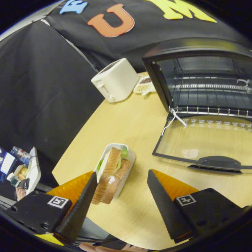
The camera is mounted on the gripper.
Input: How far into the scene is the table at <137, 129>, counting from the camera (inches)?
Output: About 13.4 inches from the camera.
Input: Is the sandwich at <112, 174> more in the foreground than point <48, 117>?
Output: Yes.
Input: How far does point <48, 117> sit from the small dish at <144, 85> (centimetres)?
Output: It comes to 63.0 centimetres.
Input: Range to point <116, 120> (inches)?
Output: Approximately 16.8 inches.
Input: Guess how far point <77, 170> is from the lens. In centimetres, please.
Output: 34.2 centimetres or so.
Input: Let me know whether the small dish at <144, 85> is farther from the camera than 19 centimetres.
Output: Yes.
